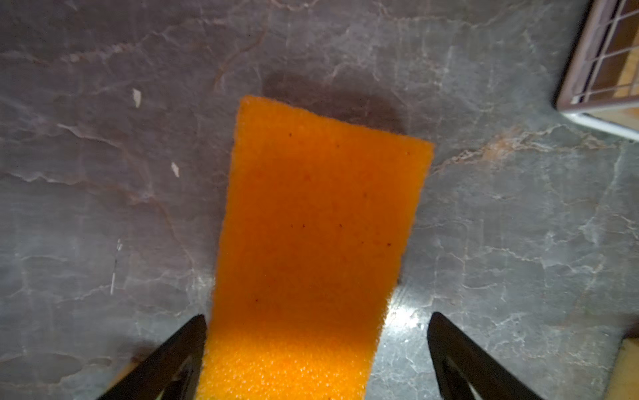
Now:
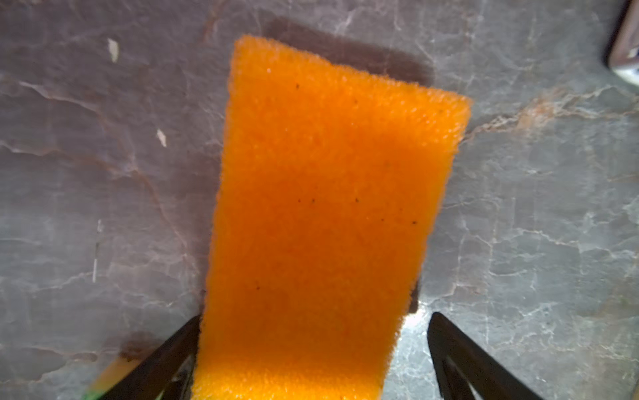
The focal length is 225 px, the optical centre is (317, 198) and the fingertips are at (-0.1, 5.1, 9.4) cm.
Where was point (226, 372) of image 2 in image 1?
[227, 375]
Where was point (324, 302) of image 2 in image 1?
[313, 313]
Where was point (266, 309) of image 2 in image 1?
[262, 319]
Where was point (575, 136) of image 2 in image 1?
[533, 167]
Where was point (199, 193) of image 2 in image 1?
[206, 216]
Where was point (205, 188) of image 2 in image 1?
[211, 212]
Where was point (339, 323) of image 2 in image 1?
[326, 331]
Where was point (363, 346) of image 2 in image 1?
[347, 352]
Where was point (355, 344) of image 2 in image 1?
[341, 350]
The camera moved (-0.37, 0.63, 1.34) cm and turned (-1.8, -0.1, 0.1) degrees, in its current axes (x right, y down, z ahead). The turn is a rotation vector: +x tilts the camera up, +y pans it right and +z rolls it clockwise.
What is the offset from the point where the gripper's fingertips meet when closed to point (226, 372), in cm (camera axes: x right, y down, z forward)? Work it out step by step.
In image 1: (227, 375)
Lens distortion: small
With the camera's turn undone = (227, 375) rotated by (1.8, 0.1, -0.1) degrees = (230, 364)
Parallax in y = 364 - 372 = -8 px, too small to triangulate
Estimated depth ≈ 7.9 cm
Right of the camera ≈ -3.2 cm
Down from the camera ≈ 5.7 cm
Offset = (right, down, depth) - fingertips = (-3.2, 5.7, 7.9) - (-0.1, 5.1, 9.4) = (-3.1, 0.6, -1.5) cm
Between the fingers? maybe
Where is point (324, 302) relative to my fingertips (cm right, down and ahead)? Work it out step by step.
In image 1: (313, 313)
Lens distortion: small
With the camera's turn undone = (313, 313) rotated by (1.8, 0.1, -0.1) degrees = (314, 304)
Parallax in x = 314 - 324 = -10 px
Pixels from centre = 314 - 317 = -3 px
Depth = (focal length × move right - pixels from centre × move ahead) / parallax = (225 × (-0.37) - (-3) × 1.34) / (-10) = (-83.25 - (-4.02)) / (-10) = -79.23 / (-10) = 7.9 cm
Right of the camera ≈ 0.3 cm
Down from the camera ≈ 3.4 cm
Offset = (right, down, depth) - fingertips = (0.3, 3.4, 7.9) - (-0.1, 5.1, 9.4) = (0.4, -1.7, -1.5) cm
Between the fingers? no
